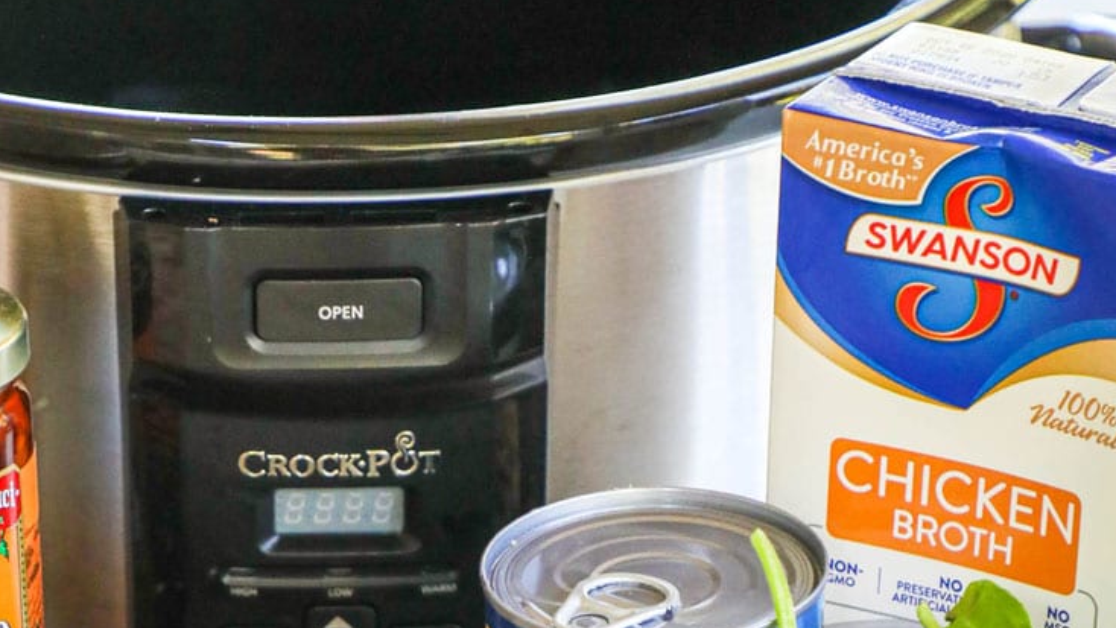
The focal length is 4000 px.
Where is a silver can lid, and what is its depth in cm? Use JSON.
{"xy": [645, 566], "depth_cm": 87.8}
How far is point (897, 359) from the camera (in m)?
0.871
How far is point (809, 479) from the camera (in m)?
0.898
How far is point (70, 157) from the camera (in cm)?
92.2
